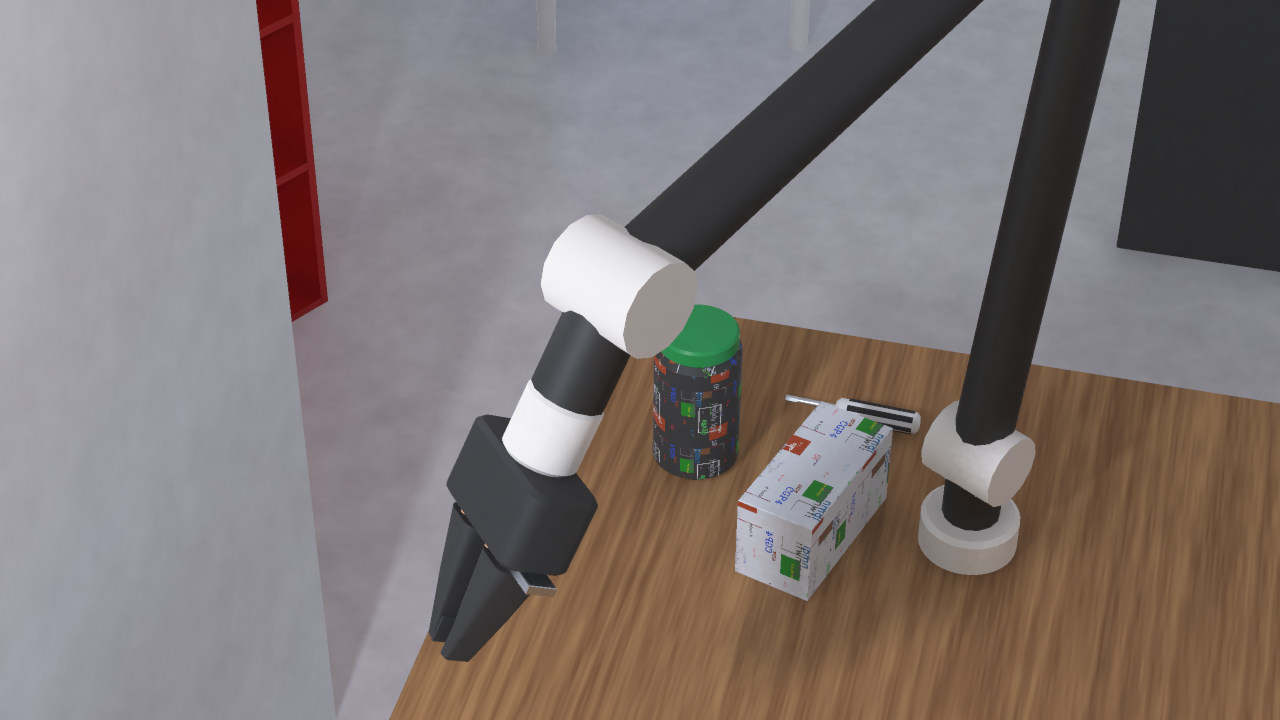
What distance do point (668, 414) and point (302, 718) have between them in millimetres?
758

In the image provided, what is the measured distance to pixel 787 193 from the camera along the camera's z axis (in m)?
3.315

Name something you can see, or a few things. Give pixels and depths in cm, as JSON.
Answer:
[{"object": "screwdriver", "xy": [873, 412], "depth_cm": 194.0}]

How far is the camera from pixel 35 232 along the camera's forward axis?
1.658 meters

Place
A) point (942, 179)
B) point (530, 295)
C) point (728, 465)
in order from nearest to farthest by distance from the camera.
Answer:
point (728, 465) → point (530, 295) → point (942, 179)

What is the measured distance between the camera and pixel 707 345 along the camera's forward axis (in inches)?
71.82

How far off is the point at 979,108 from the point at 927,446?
1777mm

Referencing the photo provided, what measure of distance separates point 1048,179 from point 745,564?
385 millimetres

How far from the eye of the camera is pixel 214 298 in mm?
2011

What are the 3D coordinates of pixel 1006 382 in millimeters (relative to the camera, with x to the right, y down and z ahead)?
(265, 16, 1727)

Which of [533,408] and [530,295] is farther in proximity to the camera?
[530,295]

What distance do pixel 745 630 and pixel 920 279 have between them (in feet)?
4.770

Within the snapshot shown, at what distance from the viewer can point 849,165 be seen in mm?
3368

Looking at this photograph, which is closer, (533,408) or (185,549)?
(533,408)

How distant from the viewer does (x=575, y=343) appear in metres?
1.289

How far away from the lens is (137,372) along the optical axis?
187.5 cm

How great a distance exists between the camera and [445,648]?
1.366 meters

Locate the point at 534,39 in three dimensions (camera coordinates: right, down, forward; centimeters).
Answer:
(-16.0, -48.7, 362.3)
